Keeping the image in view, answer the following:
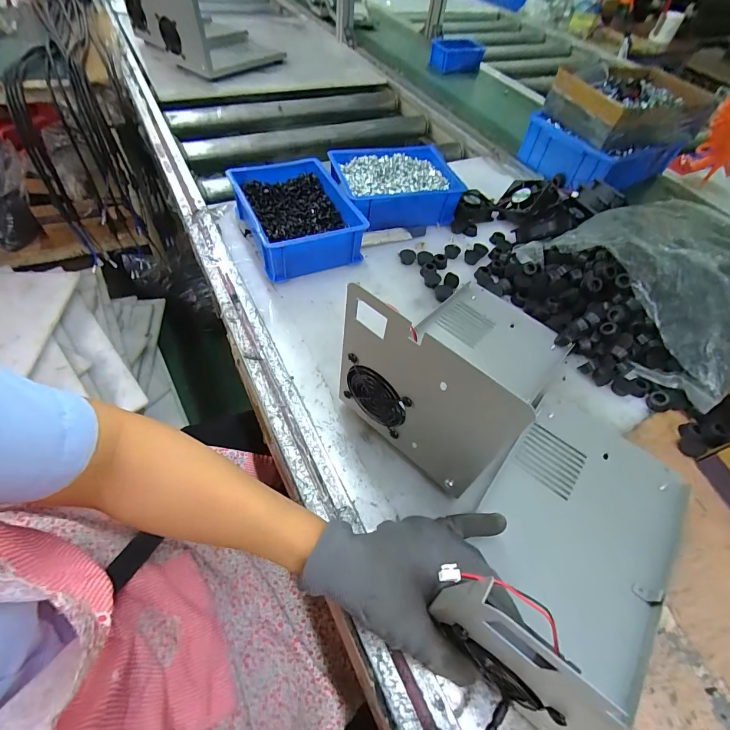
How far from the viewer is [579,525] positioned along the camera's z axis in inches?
13.45

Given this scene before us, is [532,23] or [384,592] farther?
[532,23]

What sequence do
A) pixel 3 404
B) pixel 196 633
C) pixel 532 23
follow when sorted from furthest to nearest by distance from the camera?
1. pixel 532 23
2. pixel 196 633
3. pixel 3 404

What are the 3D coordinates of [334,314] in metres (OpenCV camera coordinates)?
(-0.040, -0.067, 0.490)

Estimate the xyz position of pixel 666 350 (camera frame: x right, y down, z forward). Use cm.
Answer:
(35.4, -1.7, 43.5)

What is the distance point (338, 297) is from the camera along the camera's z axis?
0.503 metres

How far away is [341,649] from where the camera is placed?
0.405m

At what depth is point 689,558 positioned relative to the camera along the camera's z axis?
33.8 centimetres

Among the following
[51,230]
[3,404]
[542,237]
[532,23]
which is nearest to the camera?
[3,404]

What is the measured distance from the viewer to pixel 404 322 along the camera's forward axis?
0.255 metres

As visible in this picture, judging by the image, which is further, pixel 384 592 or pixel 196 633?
pixel 196 633

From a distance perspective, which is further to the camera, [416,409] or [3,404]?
[416,409]

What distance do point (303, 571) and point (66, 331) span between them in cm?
99.5

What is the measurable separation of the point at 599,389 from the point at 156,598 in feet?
1.707

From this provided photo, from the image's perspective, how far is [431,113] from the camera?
0.933 meters

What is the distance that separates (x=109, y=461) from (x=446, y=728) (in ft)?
1.013

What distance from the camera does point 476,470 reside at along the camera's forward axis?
0.928 ft

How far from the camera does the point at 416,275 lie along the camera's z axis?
0.545 meters

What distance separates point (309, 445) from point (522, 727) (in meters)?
0.268

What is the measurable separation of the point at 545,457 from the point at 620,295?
0.261 metres

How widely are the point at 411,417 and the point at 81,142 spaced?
112.5 cm

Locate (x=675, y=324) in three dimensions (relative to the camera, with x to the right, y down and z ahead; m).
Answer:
(0.364, -0.047, 0.434)

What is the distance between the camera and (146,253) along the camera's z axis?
4.098 feet
